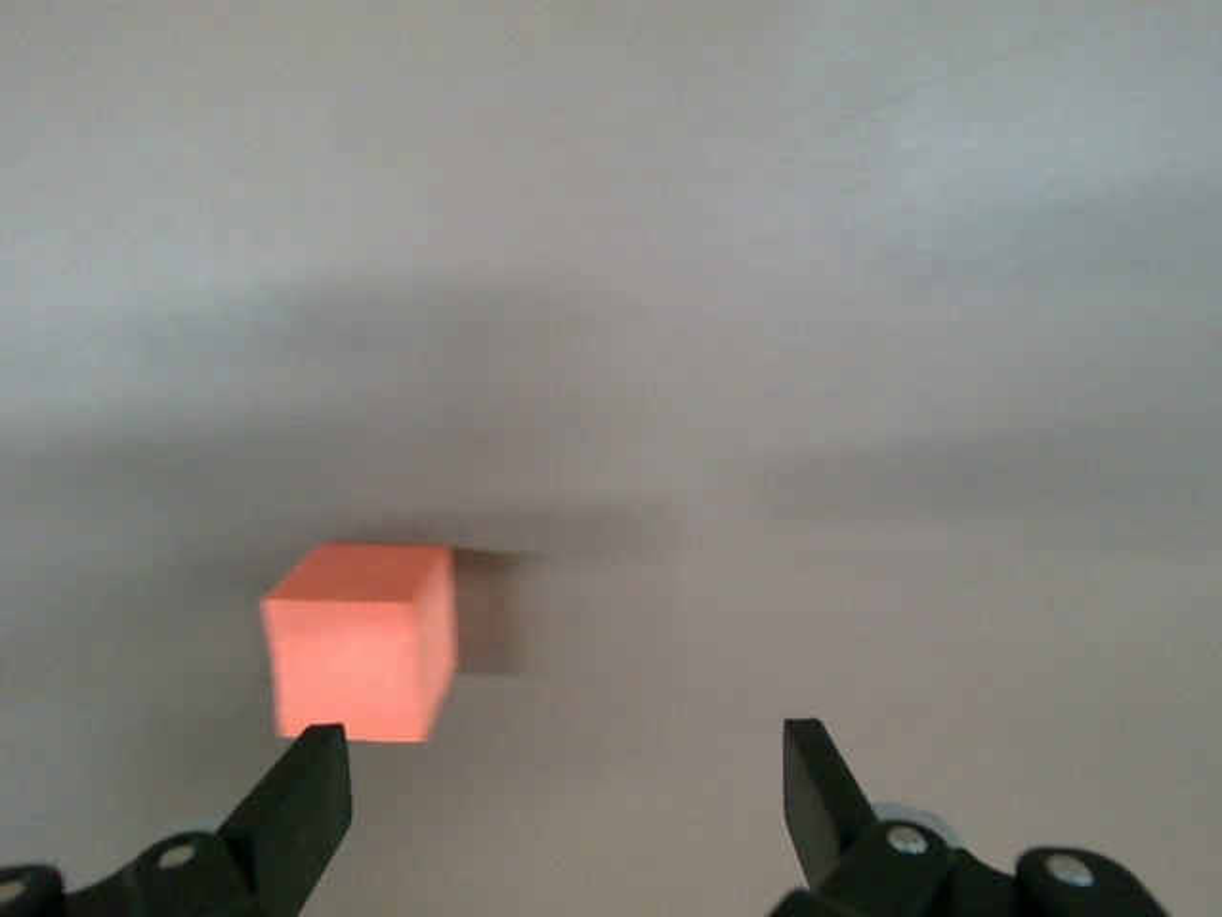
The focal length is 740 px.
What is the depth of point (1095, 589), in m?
0.337
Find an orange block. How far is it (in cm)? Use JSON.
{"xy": [359, 642], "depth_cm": 27.4}
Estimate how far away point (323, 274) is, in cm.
31.0
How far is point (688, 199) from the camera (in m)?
0.297
